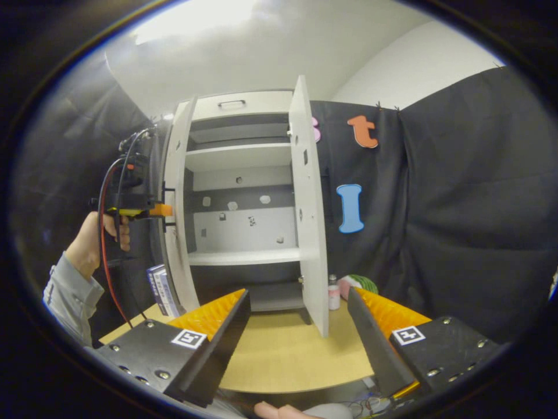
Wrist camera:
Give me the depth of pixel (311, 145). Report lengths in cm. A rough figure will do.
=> 40 cm
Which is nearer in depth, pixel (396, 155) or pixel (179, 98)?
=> pixel (396, 155)
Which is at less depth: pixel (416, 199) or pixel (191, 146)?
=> pixel (191, 146)
